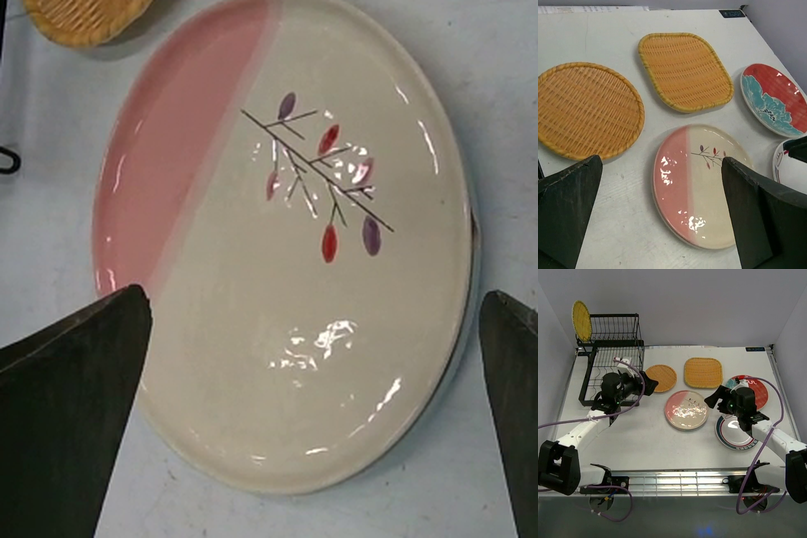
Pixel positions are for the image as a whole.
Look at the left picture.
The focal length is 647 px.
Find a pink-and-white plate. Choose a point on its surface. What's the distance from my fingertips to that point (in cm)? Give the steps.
Where the fingertips would meet: at (311, 306), depth ≈ 14.9 cm
Pink-and-white plate: at (290, 226), depth ≈ 26.7 cm
Forward = object depth - fingertip depth = 26.7 - 14.9 = 11.8 cm
Right of the fingertips ≈ -1.4 cm
Down from the fingertips ≈ -2.0 cm
Total distance = √(forward² + right² + down²) = √(11.8² + (-1.4)² + (-2.0)²) = 12.0 cm
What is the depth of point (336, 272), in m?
0.252
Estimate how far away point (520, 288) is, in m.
0.230
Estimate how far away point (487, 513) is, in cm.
23.1
